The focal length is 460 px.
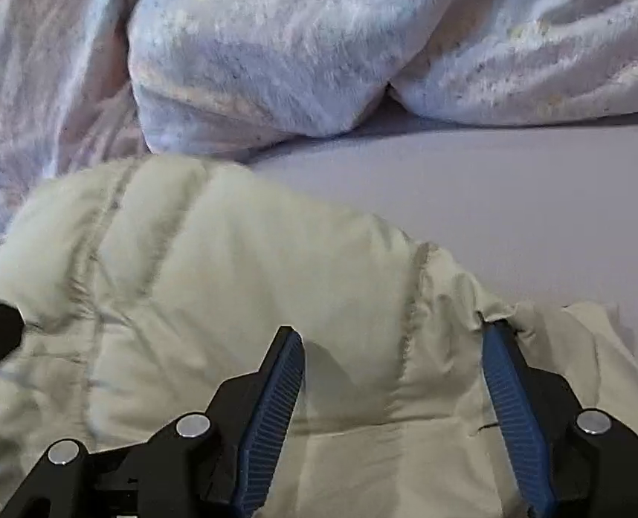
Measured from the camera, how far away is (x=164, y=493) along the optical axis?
64mm

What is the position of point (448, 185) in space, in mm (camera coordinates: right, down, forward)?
(84, -48, 287)

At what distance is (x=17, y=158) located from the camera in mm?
375

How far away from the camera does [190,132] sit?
339 millimetres

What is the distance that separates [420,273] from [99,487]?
0.296 ft

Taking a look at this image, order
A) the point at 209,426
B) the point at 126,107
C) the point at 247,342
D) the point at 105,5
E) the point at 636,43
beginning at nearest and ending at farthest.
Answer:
the point at 209,426
the point at 247,342
the point at 636,43
the point at 105,5
the point at 126,107

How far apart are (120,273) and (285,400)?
2.63 inches

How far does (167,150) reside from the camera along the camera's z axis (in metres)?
0.354

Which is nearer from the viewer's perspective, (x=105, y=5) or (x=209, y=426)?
(x=209, y=426)

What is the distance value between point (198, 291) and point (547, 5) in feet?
0.900

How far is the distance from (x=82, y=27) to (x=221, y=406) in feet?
1.268

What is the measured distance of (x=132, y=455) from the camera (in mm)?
75

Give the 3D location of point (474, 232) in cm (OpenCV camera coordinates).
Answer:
(9.1, -1.5, 25.8)

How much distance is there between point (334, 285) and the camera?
11.9 cm

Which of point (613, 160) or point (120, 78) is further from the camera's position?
point (120, 78)

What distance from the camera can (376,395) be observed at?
4.46 inches

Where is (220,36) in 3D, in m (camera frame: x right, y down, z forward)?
(-0.075, -0.154, 0.293)

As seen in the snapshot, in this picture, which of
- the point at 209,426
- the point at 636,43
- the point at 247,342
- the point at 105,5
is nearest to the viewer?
the point at 209,426

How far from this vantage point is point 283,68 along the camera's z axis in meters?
0.298

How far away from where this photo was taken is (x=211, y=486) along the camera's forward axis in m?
0.070

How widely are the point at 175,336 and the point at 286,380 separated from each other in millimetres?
38

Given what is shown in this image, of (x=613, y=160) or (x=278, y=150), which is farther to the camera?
(x=278, y=150)

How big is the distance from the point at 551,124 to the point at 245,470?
12.46 inches
